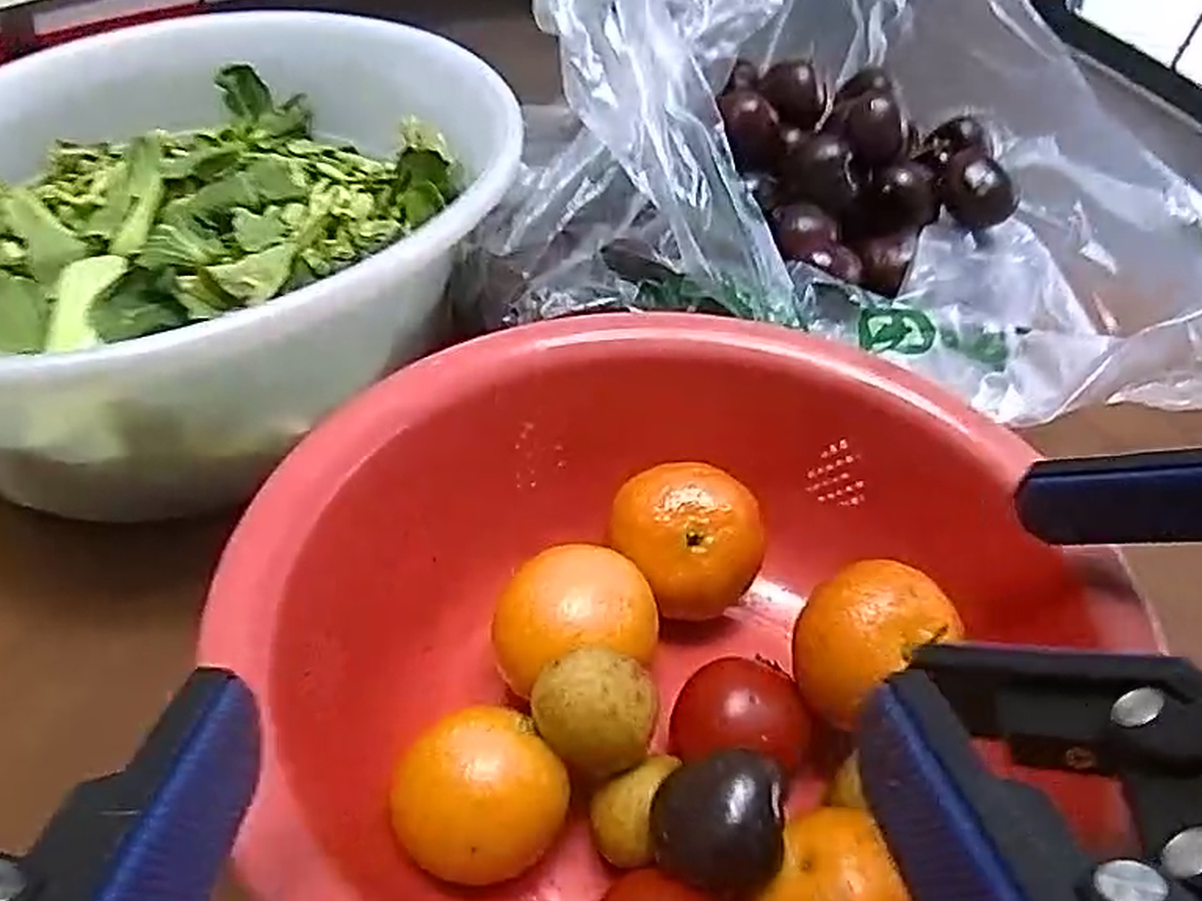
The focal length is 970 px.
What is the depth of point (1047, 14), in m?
2.28
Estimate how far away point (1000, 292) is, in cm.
29.8
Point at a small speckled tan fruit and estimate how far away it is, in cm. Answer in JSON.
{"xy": [590, 698], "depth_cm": 18.0}
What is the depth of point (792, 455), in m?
0.25
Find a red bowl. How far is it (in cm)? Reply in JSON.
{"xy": [354, 591], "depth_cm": 20.3}
